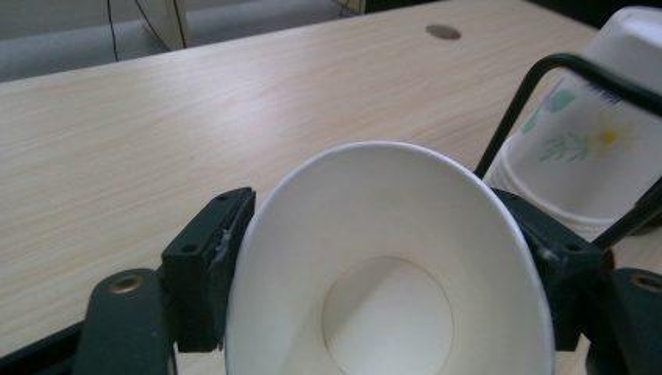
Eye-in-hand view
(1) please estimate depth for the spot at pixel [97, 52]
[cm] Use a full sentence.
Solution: Measured from the camera, the spot at pixel [97, 52] is 139 cm away.
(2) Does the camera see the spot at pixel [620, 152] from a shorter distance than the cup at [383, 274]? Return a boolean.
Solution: False
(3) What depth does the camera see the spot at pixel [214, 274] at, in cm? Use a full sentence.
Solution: In camera coordinates, the spot at pixel [214, 274] has a depth of 7 cm.
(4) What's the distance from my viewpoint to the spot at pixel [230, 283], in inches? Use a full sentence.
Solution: The spot at pixel [230, 283] appears at a camera distance of 3 in.
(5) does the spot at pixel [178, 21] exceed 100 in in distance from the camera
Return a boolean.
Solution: False
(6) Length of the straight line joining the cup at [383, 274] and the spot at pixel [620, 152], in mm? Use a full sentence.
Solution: A string stretched from the cup at [383, 274] to the spot at pixel [620, 152] would measure 120 mm.
